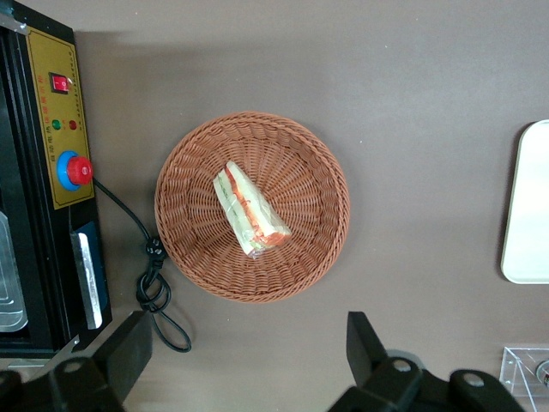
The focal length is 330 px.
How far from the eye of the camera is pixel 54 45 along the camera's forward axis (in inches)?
17.27

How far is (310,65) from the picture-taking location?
0.497m

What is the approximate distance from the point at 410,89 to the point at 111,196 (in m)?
0.506

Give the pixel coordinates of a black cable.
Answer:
(154, 282)

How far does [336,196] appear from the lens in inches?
19.31

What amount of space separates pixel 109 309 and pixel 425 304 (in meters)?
0.555

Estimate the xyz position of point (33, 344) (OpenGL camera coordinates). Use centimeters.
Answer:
(-32.8, -18.1, -44.6)

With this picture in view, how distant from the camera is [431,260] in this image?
0.558 metres

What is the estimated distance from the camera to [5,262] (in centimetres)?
46.1

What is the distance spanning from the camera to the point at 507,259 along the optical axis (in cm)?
54.7

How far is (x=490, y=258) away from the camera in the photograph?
0.553 meters

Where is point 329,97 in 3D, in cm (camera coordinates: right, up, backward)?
(8.1, 17.2, -50.6)

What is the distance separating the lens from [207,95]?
513 millimetres

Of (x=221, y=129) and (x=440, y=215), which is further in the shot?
(x=440, y=215)

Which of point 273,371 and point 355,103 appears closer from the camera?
point 355,103

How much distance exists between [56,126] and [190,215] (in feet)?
0.719

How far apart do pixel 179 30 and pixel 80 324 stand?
45.9cm

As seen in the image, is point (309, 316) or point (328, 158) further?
point (309, 316)
